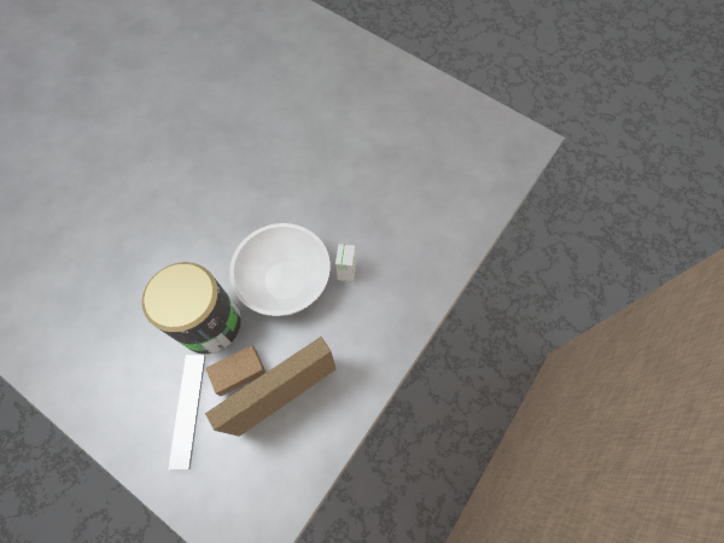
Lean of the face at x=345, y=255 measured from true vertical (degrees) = 90
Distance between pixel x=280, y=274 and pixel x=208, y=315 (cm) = 14
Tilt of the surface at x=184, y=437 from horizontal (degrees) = 0
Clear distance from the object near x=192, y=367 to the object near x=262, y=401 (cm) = 4
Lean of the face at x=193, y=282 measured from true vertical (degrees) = 90
